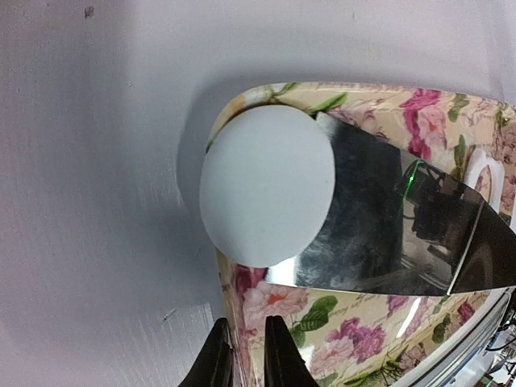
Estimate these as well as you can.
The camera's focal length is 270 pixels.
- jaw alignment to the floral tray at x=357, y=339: Right: 6.4 cm and down: 5.6 cm
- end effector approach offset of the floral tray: 2.7 cm
